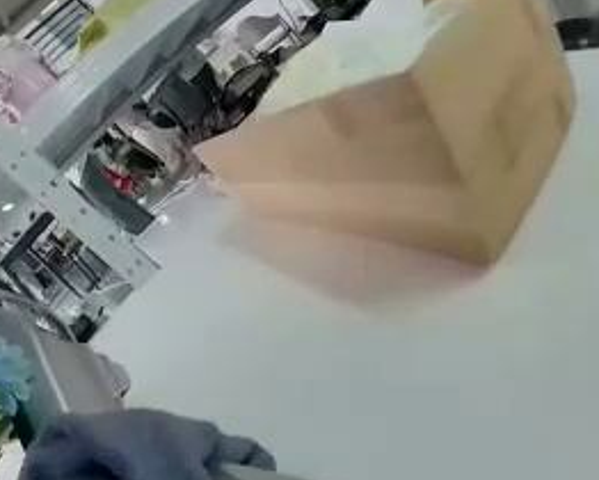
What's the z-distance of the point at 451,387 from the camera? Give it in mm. 115 mm
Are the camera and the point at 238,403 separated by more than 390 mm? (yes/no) no
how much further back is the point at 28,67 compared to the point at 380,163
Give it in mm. 271 mm
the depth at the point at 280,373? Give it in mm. 162 mm
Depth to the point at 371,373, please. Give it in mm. 136 mm
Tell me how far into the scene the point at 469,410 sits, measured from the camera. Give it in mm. 105 mm
